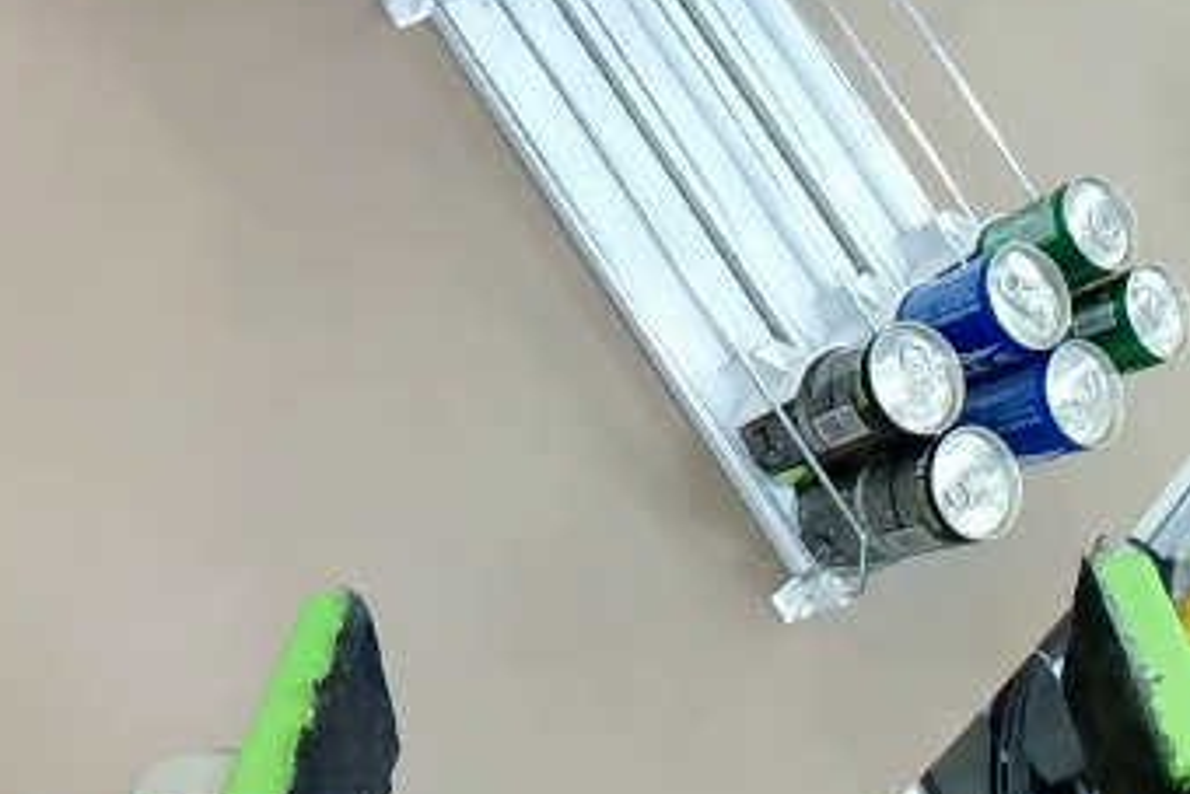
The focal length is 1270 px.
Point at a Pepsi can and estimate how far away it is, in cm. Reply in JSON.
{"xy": [1058, 403], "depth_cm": 55.7}
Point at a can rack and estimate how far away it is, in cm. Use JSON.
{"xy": [747, 211], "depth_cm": 68.1}
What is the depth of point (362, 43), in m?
0.622
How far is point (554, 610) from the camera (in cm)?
56.9
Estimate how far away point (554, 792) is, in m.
0.540
